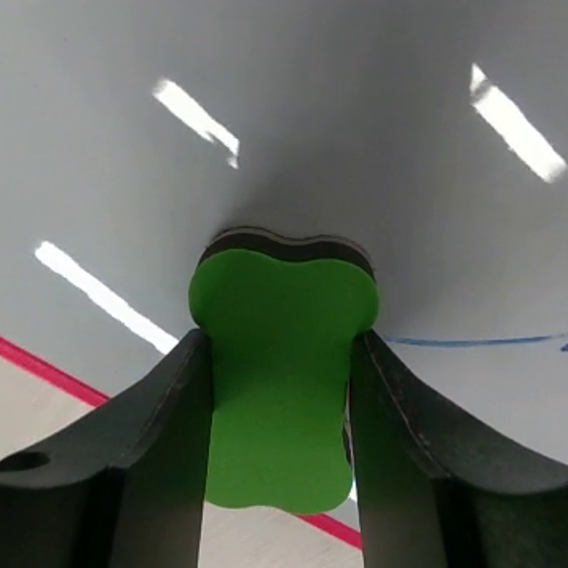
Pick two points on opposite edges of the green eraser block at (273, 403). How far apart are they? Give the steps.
Actual size ≈ 6.5 cm
Endpoints: (264, 505), (289, 240)
Size in pixels = sqrt((289 - 264)^2 + (505 - 240)^2) = 266 px
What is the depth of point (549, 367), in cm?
15.7
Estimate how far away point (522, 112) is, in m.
0.127
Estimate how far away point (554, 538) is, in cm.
4.1
